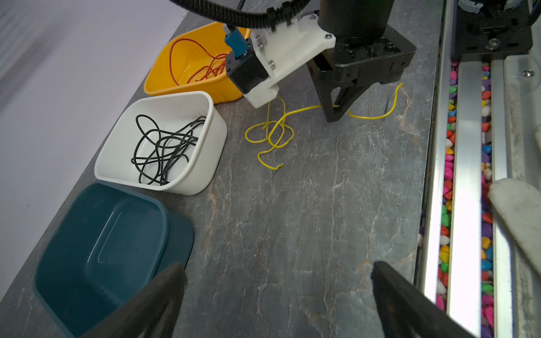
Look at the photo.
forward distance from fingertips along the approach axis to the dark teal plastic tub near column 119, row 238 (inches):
8
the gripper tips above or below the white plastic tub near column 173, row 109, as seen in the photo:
below
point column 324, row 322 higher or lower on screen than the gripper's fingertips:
lower
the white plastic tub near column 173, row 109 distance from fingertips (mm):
380
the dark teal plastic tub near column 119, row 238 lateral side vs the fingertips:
left
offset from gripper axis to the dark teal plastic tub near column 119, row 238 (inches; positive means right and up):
(-11, -7)
